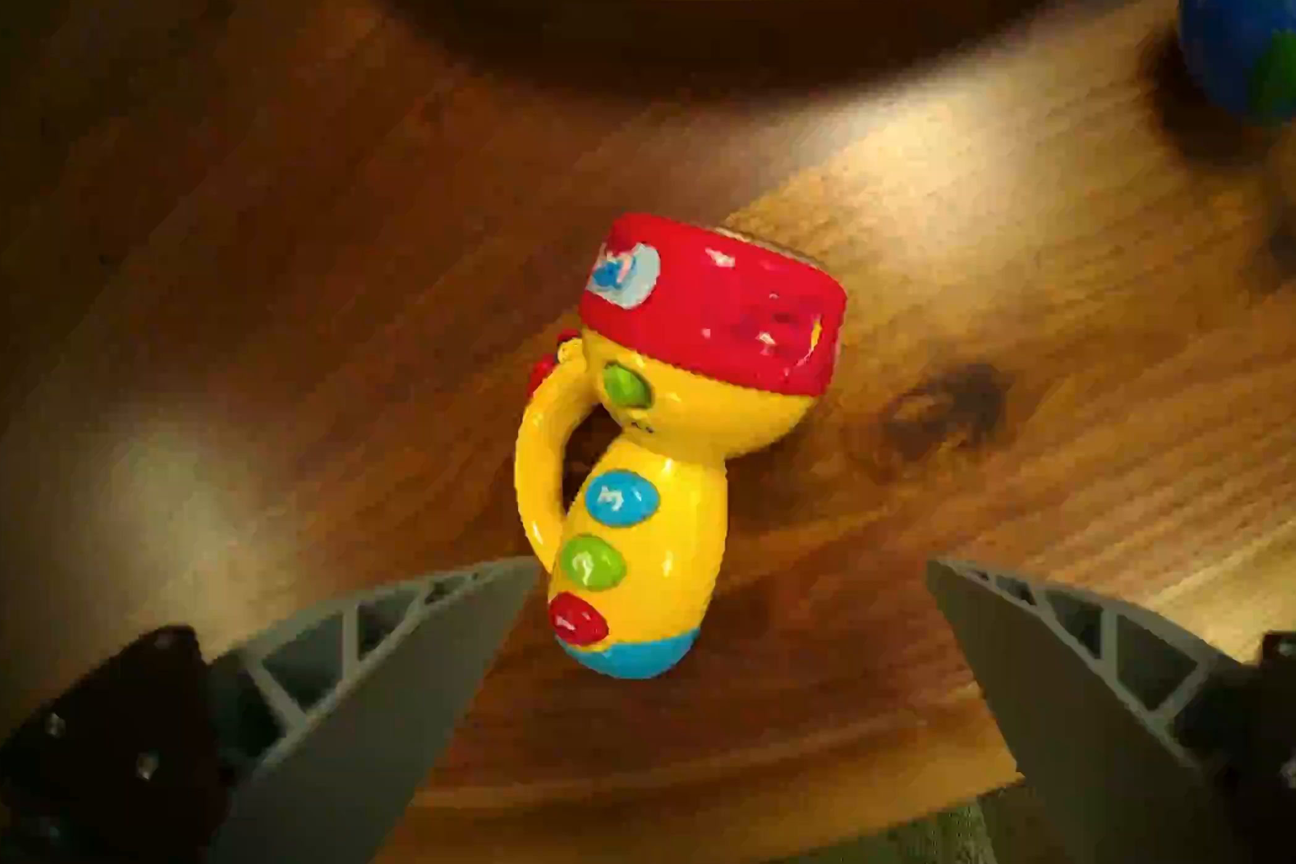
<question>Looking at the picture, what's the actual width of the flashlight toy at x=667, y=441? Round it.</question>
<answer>approx. 3 inches</answer>
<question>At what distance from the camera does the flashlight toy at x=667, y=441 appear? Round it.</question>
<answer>approx. 7 inches</answer>
